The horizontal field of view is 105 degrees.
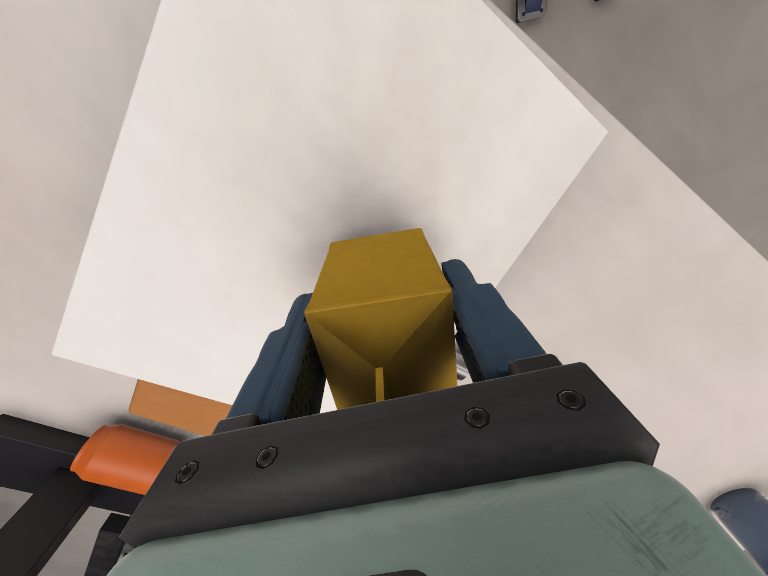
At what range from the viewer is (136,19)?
20.1 cm

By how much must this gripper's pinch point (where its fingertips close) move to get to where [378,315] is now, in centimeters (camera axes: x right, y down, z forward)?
(-0.1, 0.4, -4.4)

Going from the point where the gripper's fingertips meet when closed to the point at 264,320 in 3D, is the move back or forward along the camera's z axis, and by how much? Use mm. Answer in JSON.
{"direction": "forward", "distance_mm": 60}

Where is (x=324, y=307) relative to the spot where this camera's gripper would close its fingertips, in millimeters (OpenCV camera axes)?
(-22, 1, -40)

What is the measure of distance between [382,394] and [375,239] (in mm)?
116

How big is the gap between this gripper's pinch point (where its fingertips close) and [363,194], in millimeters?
80

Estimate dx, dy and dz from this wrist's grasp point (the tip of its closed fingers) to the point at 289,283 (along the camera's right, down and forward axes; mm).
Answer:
(-66, -10, 53)

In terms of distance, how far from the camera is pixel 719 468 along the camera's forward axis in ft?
1.59

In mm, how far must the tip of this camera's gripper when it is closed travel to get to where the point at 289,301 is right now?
89

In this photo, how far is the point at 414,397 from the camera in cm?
6.5

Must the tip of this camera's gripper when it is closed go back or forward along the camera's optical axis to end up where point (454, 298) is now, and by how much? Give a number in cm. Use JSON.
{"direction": "back", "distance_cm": 3.9}

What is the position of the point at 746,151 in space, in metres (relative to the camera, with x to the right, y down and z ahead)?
(1.176, -0.443, 0.956)

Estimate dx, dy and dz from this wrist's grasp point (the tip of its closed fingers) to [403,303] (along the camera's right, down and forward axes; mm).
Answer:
(8, -1, -43)

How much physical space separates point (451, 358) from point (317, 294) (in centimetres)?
6.3

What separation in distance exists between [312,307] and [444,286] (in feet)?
0.17

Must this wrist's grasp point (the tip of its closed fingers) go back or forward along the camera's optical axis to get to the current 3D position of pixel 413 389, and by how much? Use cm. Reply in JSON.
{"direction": "back", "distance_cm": 5.4}

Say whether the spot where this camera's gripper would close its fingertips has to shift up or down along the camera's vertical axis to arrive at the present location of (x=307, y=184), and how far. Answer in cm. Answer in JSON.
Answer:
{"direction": "up", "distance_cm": 7.1}

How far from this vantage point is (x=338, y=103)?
172 mm

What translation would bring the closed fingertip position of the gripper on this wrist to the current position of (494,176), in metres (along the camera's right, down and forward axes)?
(0.077, -0.084, 0.051)

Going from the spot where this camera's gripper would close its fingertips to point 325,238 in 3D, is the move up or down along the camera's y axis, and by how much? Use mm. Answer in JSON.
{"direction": "up", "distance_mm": 40}
